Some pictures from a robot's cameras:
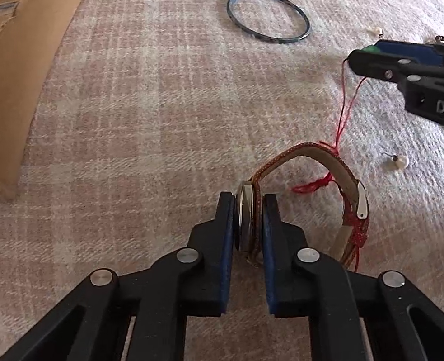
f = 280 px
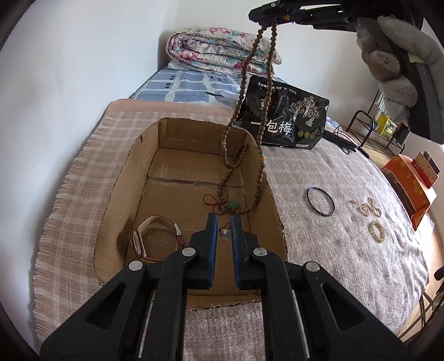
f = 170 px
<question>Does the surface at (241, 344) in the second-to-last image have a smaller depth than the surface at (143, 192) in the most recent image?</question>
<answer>yes</answer>
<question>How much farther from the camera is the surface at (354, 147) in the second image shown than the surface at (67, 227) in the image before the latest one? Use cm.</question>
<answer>38.7cm</answer>
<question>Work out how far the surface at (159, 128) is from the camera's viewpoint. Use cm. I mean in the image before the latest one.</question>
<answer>14.2cm</answer>
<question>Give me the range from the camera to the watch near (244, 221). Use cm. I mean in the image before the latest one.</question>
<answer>10.9cm</answer>
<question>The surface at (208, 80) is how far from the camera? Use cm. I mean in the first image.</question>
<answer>15.7cm</answer>
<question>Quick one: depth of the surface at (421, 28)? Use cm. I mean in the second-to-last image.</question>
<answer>23.4cm</answer>
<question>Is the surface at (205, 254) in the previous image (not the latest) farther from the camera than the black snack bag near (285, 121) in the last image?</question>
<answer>no</answer>
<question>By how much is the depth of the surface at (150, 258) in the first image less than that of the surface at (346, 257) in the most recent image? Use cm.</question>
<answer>8.9cm</answer>
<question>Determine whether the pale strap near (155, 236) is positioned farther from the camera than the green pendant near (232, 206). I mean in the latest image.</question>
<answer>no</answer>
